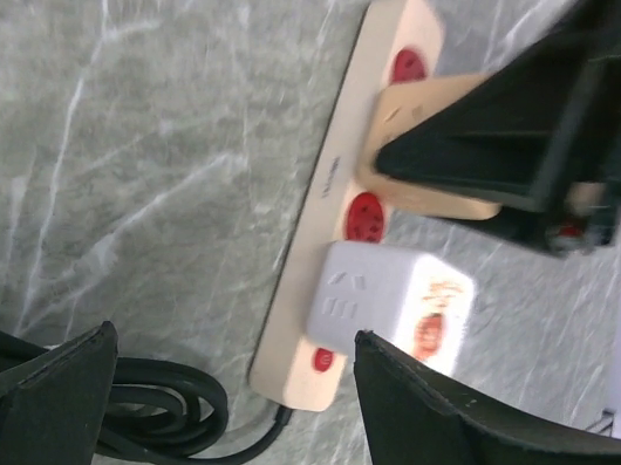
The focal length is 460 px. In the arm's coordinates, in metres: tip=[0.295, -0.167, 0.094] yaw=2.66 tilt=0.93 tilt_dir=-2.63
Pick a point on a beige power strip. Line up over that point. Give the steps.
Beige power strip: at (297, 374)
Spot straight below the gripper: (131, 298)
Offset right in the picture ≈ 0.080 m
Offset up in the picture ≈ -0.044 m
Picture right, in the arm's axes = (cos(yaw), sin(yaw)) = (cos(2.66), sin(2.66)) = (-0.886, 0.463)
Picture up, in the arm's axes = (-sin(yaw), cos(yaw)) = (-0.463, -0.886)
Move = offset right × picture right + offset up × picture up = 0.080 × (-0.886, 0.463) + (-0.044) × (-0.463, -0.886) = (-0.051, 0.076) m
Target = tip + move = (0.295, -0.167) + (-0.051, 0.076) = (0.244, -0.091) m
Distance to move = √((-0.051)² + 0.076²) = 0.092 m
Lined up before the move (within 0.02 m)? 0.092 ≥ 0.02, so no
